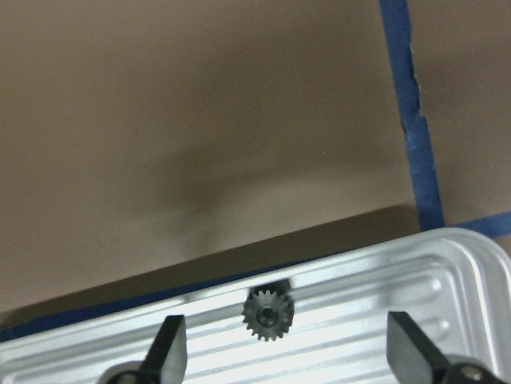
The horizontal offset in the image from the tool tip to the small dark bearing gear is 0.7 centimeters left.
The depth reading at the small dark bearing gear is 15.8 centimeters.
